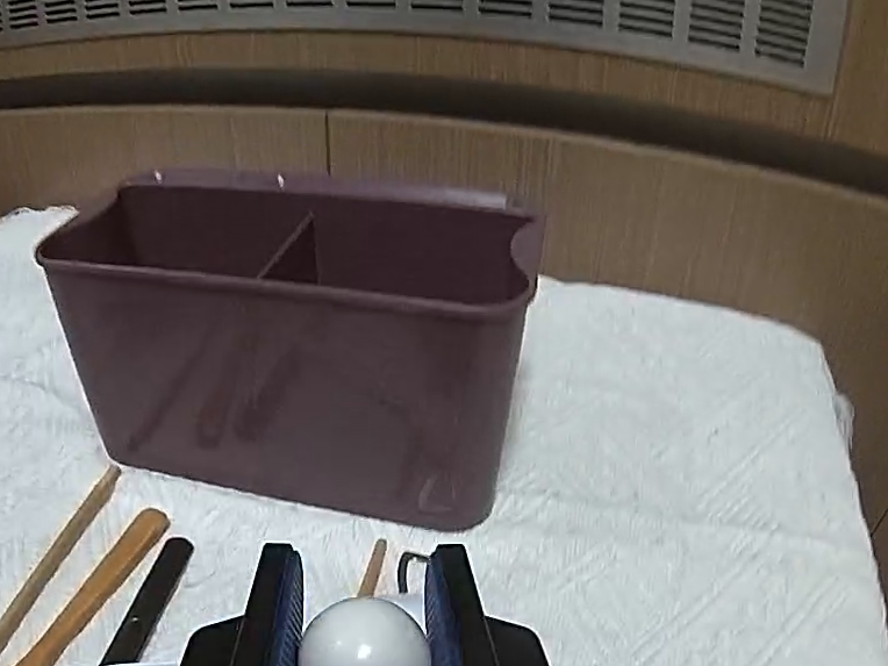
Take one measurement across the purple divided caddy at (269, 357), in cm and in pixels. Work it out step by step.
Physical span ≈ 13.7 cm
Opposite edges: (245, 490), (303, 174)
Span in the image = √((303 − 245)² + (490 − 174)²) = 321 px
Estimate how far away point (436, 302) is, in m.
0.220
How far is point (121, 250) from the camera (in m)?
0.312
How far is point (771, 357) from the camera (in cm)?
36.5
